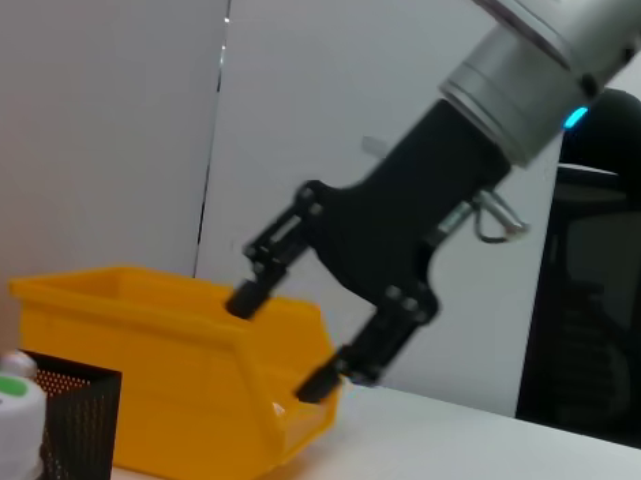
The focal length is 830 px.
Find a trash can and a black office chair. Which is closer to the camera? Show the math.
Trash can: at (162, 383), depth ≈ 57.1 cm
Black office chair: at (613, 314), depth ≈ 190.1 cm
Comparison: 57.1 < 190.1
Answer: trash can
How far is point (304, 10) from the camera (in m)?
0.935
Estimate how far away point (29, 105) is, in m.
0.655
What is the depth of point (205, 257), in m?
0.978
